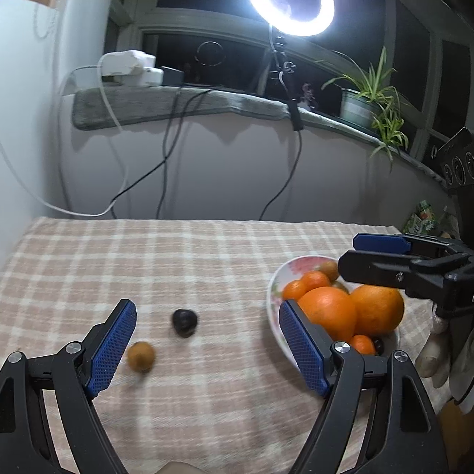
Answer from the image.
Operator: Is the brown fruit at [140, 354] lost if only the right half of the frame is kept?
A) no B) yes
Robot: B) yes
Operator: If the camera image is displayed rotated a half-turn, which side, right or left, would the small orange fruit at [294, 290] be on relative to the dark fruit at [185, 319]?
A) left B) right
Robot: A) left
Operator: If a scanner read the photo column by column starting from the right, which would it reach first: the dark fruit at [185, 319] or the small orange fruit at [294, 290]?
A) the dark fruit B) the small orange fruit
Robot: B) the small orange fruit
